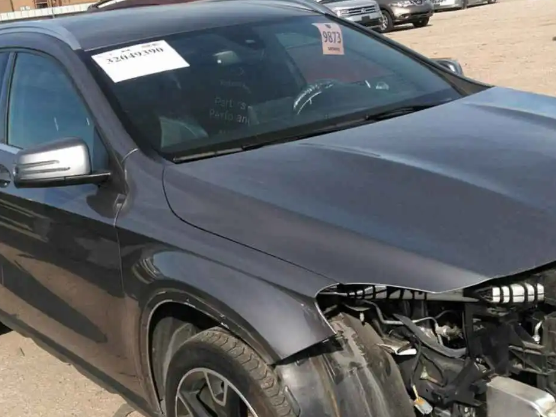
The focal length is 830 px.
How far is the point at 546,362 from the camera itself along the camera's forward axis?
2392 millimetres

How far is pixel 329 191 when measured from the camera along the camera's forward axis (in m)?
2.64

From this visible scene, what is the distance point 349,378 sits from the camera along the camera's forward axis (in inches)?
97.5

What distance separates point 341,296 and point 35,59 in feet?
6.51

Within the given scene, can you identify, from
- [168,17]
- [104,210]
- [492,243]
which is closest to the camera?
[492,243]

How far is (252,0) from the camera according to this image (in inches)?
176

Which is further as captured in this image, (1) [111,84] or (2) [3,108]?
(2) [3,108]

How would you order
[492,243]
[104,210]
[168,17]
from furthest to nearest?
1. [168,17]
2. [104,210]
3. [492,243]

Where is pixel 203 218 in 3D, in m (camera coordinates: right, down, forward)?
(-0.24, 0.03, 2.73)

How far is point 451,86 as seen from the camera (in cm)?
391

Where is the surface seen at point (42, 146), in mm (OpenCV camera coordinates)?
(-843, -221, 2991)

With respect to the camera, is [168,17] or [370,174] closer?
[370,174]

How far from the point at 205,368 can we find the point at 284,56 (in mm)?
1603

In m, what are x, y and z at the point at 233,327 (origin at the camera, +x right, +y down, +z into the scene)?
(-0.14, 0.37, 2.55)

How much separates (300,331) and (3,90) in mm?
2301

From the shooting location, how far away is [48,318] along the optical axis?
3.70 m

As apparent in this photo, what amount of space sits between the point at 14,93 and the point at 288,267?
2.04 m

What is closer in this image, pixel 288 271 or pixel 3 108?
pixel 288 271

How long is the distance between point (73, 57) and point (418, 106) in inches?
57.2

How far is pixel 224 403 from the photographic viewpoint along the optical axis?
107 inches

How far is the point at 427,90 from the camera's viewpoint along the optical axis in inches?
149

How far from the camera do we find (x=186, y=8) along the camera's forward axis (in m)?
4.19

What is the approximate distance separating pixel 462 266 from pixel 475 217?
252 mm
